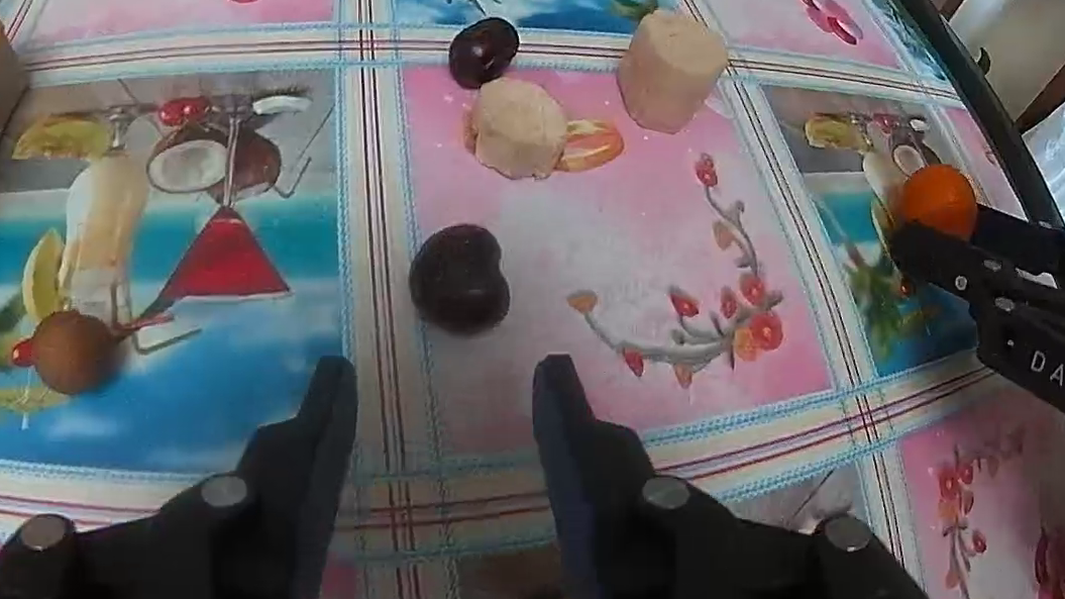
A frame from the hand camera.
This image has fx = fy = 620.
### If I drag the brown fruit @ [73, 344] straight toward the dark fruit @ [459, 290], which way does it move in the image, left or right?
right

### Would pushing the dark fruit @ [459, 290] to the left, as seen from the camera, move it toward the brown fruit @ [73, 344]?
yes

